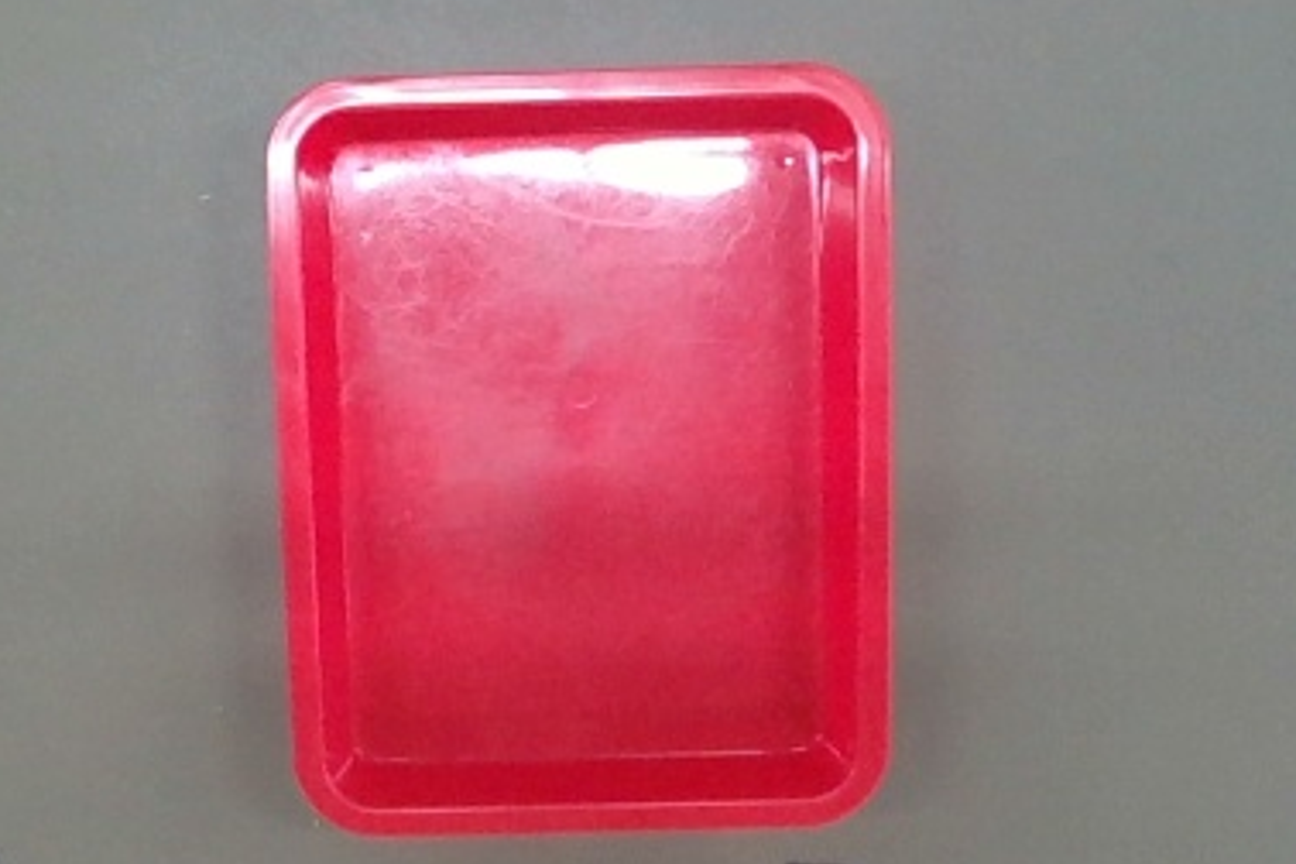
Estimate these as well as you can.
Q: In this image, is the plain red tray @ (x=577, y=303) narrower than 200 mm? Answer yes or no.
A: no
Q: Could you estimate how far the plain red tray @ (x=577, y=303) is from the camera (millimetres)? Reply in plain English.
A: The plain red tray @ (x=577, y=303) sits about 594 mm away.
